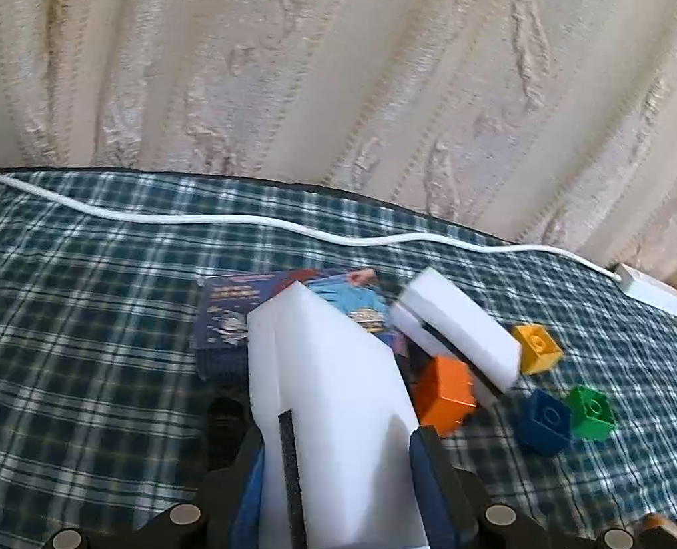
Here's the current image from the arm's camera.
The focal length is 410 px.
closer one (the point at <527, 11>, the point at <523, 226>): point at <527, 11>
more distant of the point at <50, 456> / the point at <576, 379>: point at <576, 379>
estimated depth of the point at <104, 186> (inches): 12.4
